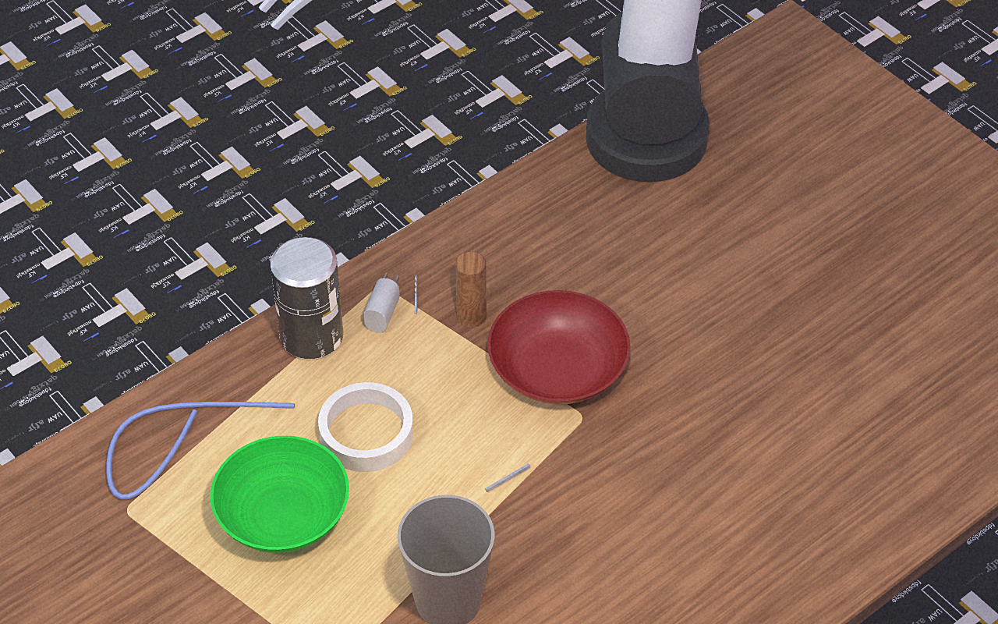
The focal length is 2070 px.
Prompt: Quick check: how far is the bowl seen at 279,494 from the cylinder seen at 471,288?
Response: 1 foot

Prompt: Estimate how far from the lens the bowl seen at 279,494 is.
Response: 7 feet

Prompt: Work out which of the cylinder seen at 471,288 and point 262,279 is closer to the camera.
Response: The cylinder seen at 471,288

Prompt: How far apart are point 659,1 and point 262,279 in real space, point to point?
Response: 4 feet

